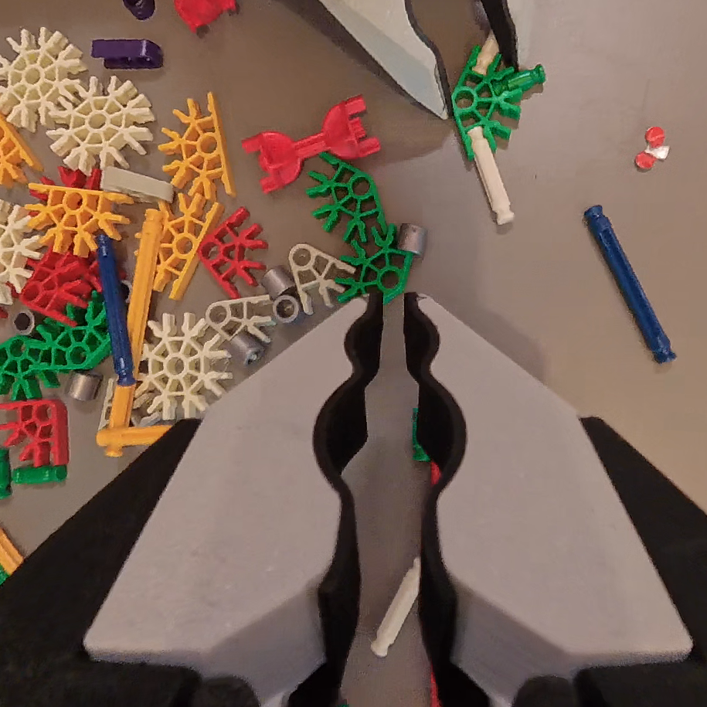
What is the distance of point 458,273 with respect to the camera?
0.690 ft

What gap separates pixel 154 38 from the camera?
23.9cm

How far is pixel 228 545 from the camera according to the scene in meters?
0.075

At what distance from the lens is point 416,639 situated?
20.4 cm

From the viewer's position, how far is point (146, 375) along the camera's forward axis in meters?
0.225

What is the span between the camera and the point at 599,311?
0.656 feet

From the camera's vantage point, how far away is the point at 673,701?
0.188ft
